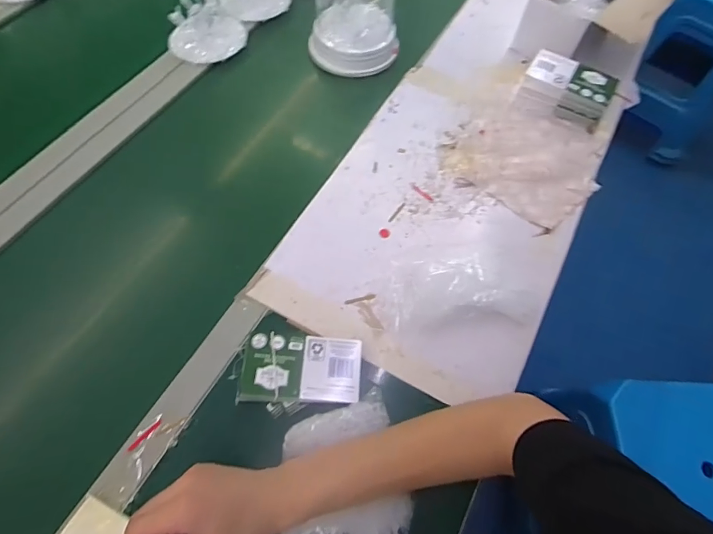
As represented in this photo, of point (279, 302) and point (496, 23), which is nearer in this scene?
point (279, 302)

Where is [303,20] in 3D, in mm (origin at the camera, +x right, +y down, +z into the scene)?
(-99, -464, 809)

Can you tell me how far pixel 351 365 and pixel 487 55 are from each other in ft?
2.10

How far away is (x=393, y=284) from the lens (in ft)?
1.78

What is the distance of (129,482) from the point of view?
1.412 feet

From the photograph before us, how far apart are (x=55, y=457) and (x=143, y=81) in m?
0.78

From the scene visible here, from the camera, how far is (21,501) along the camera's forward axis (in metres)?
0.81

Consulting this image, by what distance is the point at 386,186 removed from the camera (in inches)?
24.69

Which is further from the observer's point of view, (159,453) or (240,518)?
(159,453)

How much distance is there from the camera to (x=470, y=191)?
623 millimetres

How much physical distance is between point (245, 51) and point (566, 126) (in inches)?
22.07

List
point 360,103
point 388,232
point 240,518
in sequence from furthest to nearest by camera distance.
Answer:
point 360,103
point 388,232
point 240,518

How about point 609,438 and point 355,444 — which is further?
point 609,438

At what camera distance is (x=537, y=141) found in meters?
0.67

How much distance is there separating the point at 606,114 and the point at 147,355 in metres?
1.03

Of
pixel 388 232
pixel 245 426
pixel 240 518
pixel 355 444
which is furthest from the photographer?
pixel 388 232

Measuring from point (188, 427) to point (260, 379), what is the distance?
9.1 cm

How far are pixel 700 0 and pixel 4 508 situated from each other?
7.160ft

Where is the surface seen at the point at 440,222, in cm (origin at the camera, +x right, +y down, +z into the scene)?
(11.7, -6.3, 60.0)

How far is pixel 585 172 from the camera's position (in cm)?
65.6

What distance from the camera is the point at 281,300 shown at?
0.53 metres

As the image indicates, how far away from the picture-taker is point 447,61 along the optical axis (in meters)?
0.76

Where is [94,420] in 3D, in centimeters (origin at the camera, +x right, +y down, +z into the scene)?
(-54.8, 32.2, 90.1)
